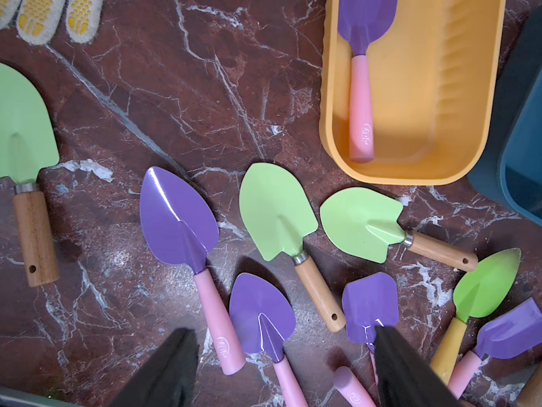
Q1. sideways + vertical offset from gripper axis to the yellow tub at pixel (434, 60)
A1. The end effector points straight at the yellow tub after shifting 17.1 cm to the right and 5.5 cm up.

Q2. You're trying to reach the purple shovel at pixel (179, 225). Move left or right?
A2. To line up with the purple shovel at pixel (179, 225), the gripper must shift left.

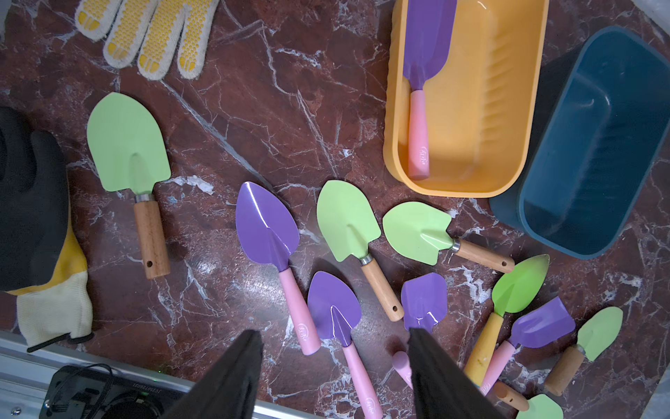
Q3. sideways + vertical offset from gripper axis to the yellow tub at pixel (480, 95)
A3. The end effector points straight at the yellow tub after shifting 19.9 cm to the right and 7.3 cm up.

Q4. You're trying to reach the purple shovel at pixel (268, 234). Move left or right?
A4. To line up with the purple shovel at pixel (268, 234), the gripper must shift left.

